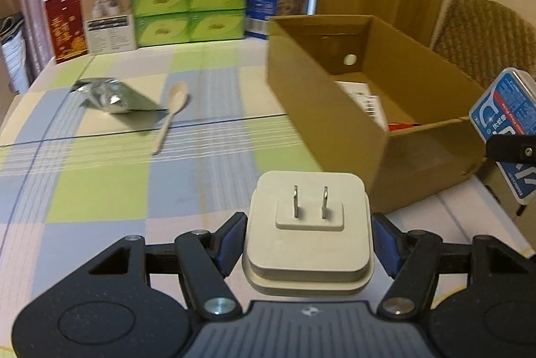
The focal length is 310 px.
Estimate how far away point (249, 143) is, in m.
0.435
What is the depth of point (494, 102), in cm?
18.3
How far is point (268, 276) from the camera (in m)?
0.119
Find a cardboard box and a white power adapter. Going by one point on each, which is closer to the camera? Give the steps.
Cardboard box: at (402, 167), depth: about 30.2 cm
White power adapter: at (310, 232), depth: about 12.9 cm
Depths: 12.9 < 30.2
Closer to the camera: white power adapter
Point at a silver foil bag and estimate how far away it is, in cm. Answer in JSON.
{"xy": [110, 95], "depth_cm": 41.1}
